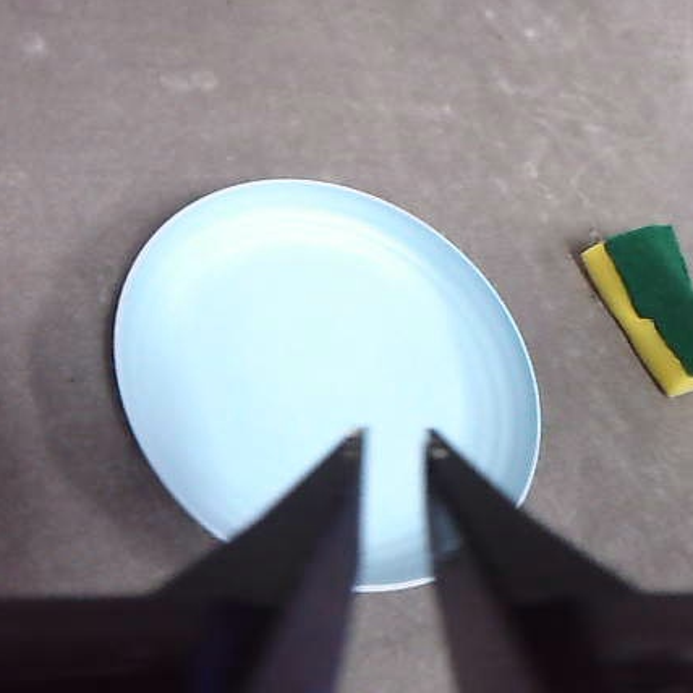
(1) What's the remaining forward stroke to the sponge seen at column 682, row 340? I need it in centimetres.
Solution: 29
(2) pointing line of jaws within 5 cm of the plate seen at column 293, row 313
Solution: no
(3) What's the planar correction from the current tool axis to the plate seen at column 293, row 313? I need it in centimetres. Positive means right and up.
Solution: [-5, -6]
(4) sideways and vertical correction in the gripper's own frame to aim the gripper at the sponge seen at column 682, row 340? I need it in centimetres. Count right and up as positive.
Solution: [+17, -10]
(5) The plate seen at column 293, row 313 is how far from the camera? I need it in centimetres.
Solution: 36
